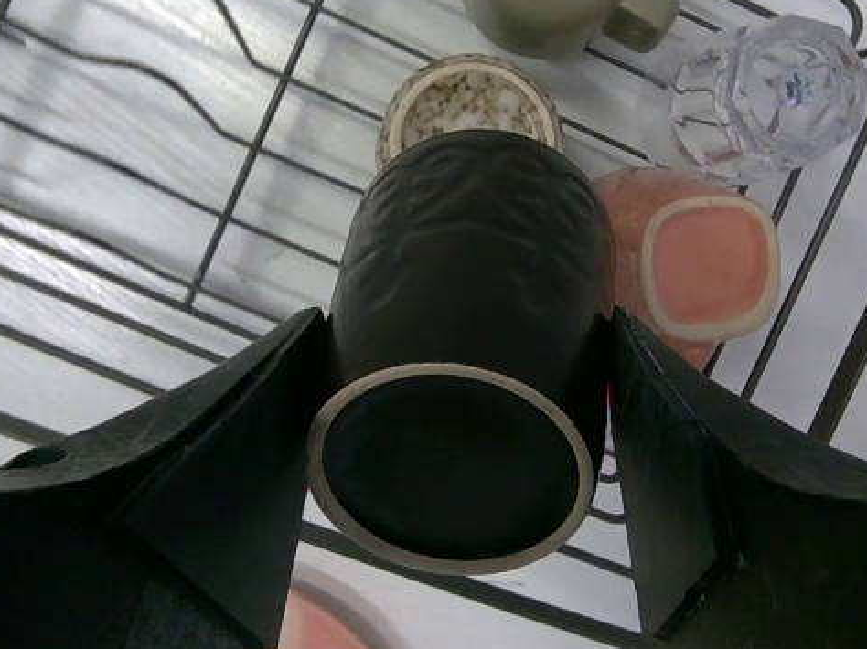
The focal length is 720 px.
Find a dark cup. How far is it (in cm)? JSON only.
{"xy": [454, 452], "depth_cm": 12.1}
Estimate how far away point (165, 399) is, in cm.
9.6
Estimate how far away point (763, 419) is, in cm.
9.0
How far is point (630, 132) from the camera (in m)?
0.32
